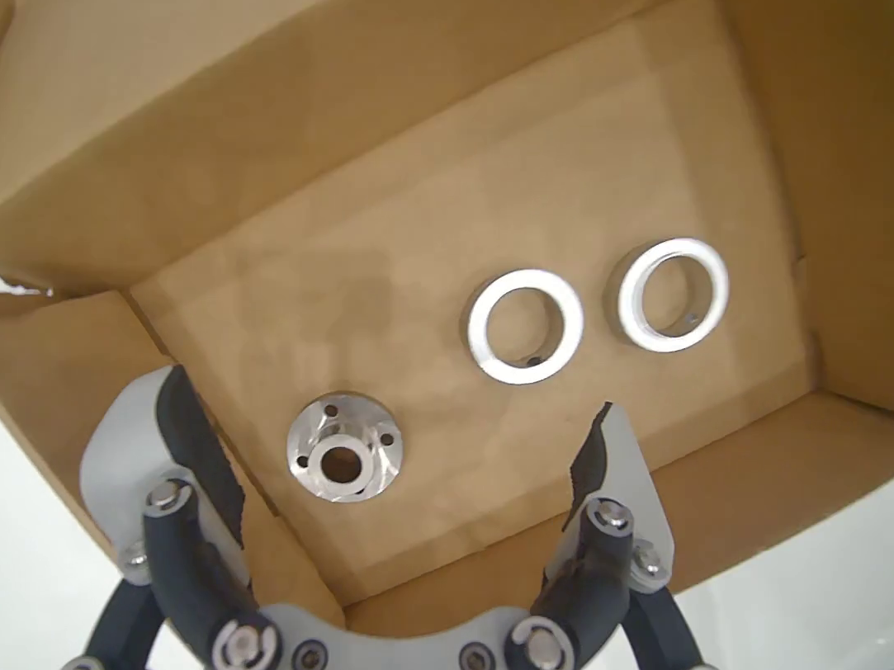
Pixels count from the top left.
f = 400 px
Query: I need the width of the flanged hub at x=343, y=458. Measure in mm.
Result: Just about 55 mm.
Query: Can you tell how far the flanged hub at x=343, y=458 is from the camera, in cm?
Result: Approximately 18.7 cm.
